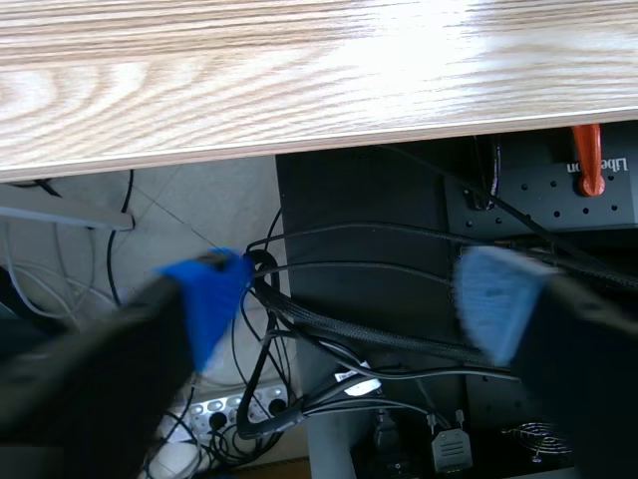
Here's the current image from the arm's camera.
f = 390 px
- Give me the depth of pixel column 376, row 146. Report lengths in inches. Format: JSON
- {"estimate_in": 14.6}
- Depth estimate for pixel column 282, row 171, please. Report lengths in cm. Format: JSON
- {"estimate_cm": 36.6}
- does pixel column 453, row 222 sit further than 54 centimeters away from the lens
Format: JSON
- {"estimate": false}
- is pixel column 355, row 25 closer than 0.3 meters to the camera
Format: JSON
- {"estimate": true}
